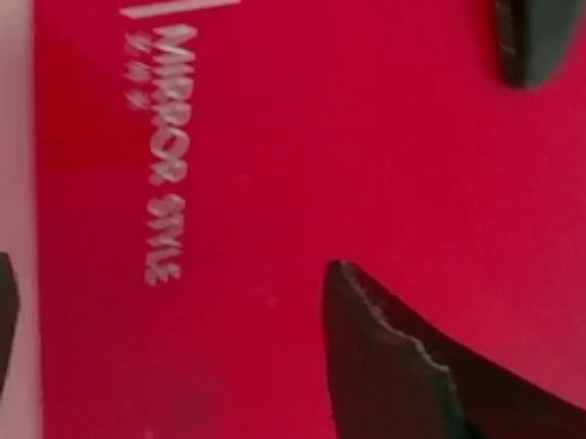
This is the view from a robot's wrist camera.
Prompt: Quick sanity check: point 550,384 more than 20 centimetres out from the camera? (Y/N)
Response: Y

Prompt: Work out how far point 378,11 is from point 384,136. A rough figure will do.
Response: 3 centimetres

Prompt: Say the depth of point 343,381. A rough figure will do.
Response: 13 centimetres

Prompt: Report the depth value at point 307,110. A rough figure will do.
Response: 18 centimetres

Prompt: ok so point 378,11 and point 397,369, which one is further away from the camera in this shot
Response: Point 378,11

Prompt: Depth estimate for point 259,246, please. A rough figure will do.
Response: 19 centimetres

Prompt: Is it more than 10 centimetres from the camera to point 384,136? (Y/N)
Response: Y

Prompt: Distance between point 397,369 and point 259,246 please
A rough figure will do.
Response: 9 centimetres

